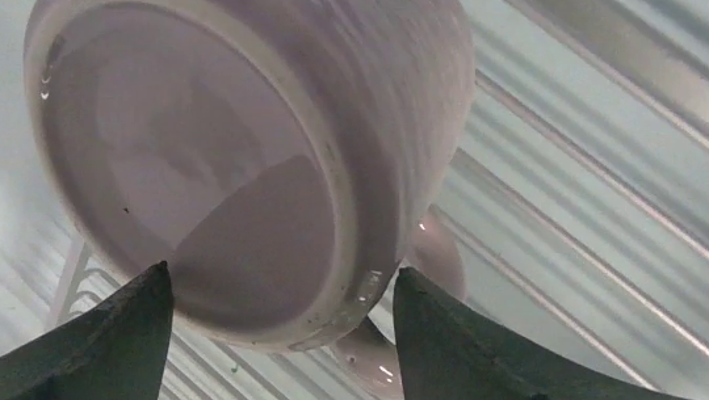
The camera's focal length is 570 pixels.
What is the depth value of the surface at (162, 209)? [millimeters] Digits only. 128
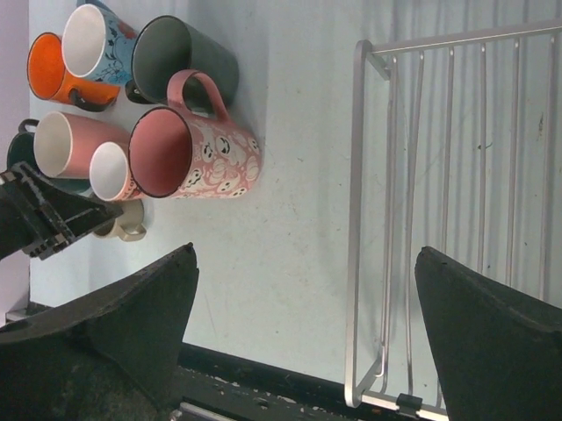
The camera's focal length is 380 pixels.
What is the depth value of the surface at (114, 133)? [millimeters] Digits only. 517
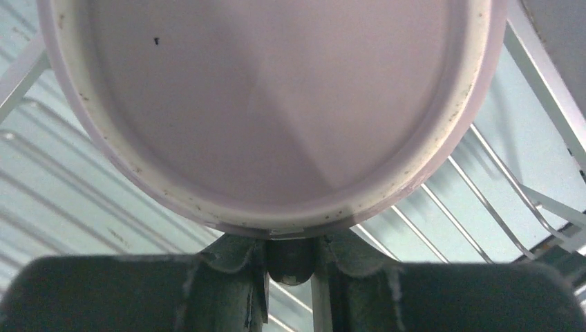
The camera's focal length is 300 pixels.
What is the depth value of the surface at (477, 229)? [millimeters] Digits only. 266
